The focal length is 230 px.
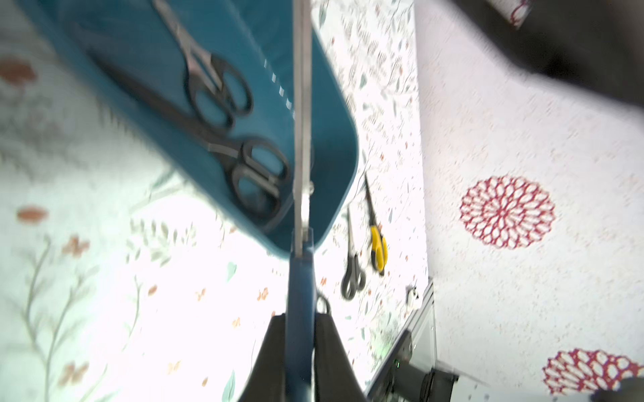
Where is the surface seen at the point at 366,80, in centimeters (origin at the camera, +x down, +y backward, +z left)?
(-17.7, -35.9, -9.5)

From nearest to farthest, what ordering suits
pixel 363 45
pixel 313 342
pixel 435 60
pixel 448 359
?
pixel 313 342
pixel 363 45
pixel 435 60
pixel 448 359

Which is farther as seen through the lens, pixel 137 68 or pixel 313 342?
pixel 137 68

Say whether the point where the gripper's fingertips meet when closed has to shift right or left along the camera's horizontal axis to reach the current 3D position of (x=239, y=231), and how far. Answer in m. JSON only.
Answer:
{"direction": "left", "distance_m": 0.063}

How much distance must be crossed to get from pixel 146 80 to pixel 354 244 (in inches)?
12.03

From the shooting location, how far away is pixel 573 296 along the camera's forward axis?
500 millimetres

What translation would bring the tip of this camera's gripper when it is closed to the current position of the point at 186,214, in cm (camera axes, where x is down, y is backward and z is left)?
(-3.9, -8.5, 9.6)

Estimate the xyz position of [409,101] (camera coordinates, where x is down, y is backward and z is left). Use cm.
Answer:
(-20.5, -50.3, -23.1)

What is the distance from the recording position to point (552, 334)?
53.8 cm

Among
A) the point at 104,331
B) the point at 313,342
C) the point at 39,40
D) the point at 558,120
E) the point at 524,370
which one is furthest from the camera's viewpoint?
the point at 524,370

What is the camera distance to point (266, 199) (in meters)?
0.228

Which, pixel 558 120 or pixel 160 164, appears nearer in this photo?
pixel 160 164

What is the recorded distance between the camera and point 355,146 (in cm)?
25.0

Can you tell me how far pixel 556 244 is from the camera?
0.497 m

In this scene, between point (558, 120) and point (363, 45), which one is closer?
point (363, 45)

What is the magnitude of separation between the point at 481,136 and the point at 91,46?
68.8 cm

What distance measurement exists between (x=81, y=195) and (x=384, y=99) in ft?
1.412

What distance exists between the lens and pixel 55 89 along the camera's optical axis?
0.420ft

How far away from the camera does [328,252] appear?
31.2cm

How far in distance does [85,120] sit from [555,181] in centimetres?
74.7

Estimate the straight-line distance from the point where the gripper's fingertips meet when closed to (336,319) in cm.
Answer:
26.5

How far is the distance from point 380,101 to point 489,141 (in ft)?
1.095

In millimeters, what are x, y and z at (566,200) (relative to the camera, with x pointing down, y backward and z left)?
(3, -473, -548)

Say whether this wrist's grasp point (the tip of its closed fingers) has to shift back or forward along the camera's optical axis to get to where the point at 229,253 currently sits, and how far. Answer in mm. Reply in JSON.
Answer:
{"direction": "forward", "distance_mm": 113}

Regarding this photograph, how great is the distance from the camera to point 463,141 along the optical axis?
565mm

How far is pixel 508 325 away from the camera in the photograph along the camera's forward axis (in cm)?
59.2

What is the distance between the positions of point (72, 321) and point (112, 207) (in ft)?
0.221
